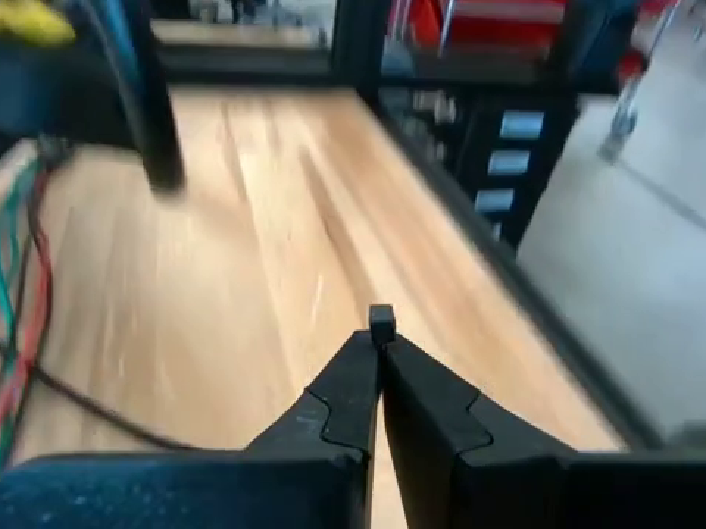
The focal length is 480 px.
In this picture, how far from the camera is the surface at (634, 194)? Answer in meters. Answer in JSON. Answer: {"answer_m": 2.08}
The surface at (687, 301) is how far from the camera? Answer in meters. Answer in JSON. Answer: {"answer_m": 1.54}
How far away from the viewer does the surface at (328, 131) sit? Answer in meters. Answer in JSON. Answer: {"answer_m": 0.34}
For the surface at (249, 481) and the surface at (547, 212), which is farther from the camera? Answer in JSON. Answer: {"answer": "surface at (547, 212)"}
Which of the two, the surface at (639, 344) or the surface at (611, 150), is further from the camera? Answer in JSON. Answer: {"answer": "surface at (611, 150)"}
